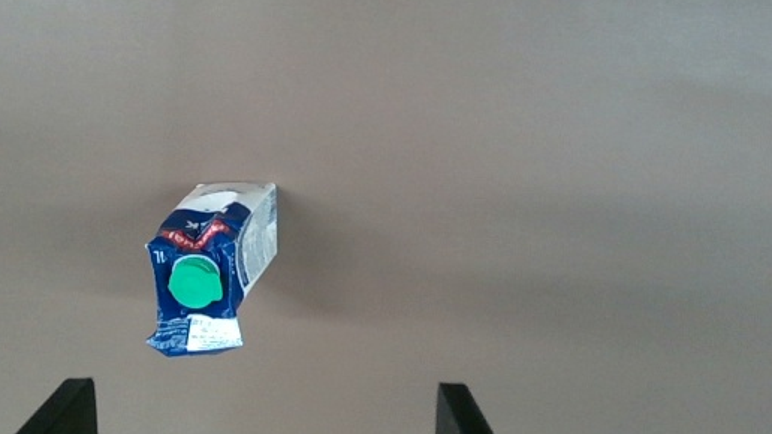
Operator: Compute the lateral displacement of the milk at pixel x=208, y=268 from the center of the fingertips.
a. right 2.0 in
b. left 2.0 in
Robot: b. left 2.0 in
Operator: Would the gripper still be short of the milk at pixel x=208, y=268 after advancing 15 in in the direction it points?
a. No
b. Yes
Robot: a. No
